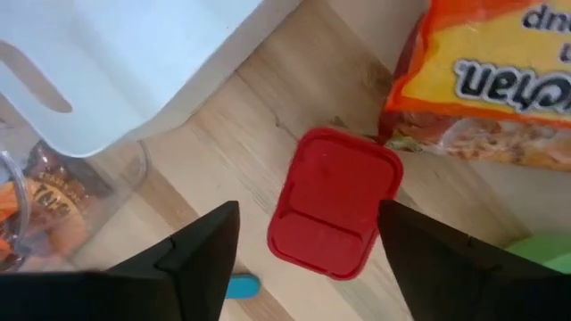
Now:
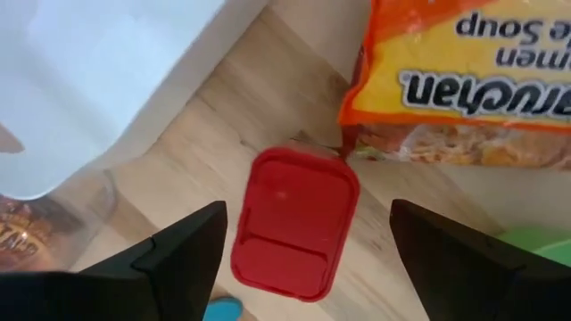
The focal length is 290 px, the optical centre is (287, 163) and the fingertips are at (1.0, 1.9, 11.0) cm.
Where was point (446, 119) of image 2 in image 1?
[497, 113]
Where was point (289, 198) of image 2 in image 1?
[333, 176]
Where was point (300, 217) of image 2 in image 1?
[341, 196]
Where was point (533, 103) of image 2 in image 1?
out of view
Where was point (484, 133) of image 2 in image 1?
[529, 132]
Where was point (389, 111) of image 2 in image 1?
[440, 101]
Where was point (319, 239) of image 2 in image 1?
[357, 219]
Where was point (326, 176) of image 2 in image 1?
[372, 158]
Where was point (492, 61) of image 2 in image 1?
[557, 56]
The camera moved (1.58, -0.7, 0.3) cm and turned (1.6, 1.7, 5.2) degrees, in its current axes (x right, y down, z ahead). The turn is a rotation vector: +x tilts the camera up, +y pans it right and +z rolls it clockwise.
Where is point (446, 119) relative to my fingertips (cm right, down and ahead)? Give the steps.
Match in image 1: (497, 113)
Lens distortion: small
Without the rotation = (497, 113) rotated by (-1.6, -1.7, -5.2) degrees = (478, 104)
Disparity in x = 478 - 446 = 32 px
Pixels from centre = 478 - 287 = 191 px
Depth = (focal length · move right - pixels from centre · move ahead) / disparity = (290 · 1.58 - 191 · 0.3) / 32 = (458.2 - 57.3) / 32 = 400.9 / 32 = 12.5 cm
Right of the camera = (x - centre x) · depth / focal length = (446 - 287) · 12.5 / 290 = 6.9 cm
Down from the camera = (y - centre y) · depth / focal length = (119 - 163) · 12.5 / 290 = -1.9 cm
Offset = (right, down, depth) - fingertips = (6.9, -1.9, 12.5) - (1.0, 1.9, 11.0) = (5.9, -3.8, 1.5) cm
Between the fingers? no
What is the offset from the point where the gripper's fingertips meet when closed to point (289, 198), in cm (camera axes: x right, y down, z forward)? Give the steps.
Match in image 1: (333, 176)
Lens distortion: small
Without the rotation = (333, 176) rotated by (-1.6, -1.7, -5.2) degrees = (326, 180)
Disparity in x = 326 - 289 = 37 px
Pixels from centre = 326 - 287 = 39 px
Depth = (focal length · move right - pixels from centre · move ahead) / disparity = (290 · 1.58 - 39 · 0.3) / 37 = (458.2 - 11.7) / 37 = 446.5 / 37 = 12.1 cm
Right of the camera = (x - centre x) · depth / focal length = (289 - 287) · 12.1 / 290 = 0.1 cm
Down from the camera = (y - centre y) · depth / focal length = (198 - 163) · 12.1 / 290 = 1.5 cm
Offset = (right, down, depth) - fingertips = (0.1, 1.5, 12.1) - (1.0, 1.9, 11.0) = (-0.9, -0.4, 1.1) cm
Between the fingers? maybe
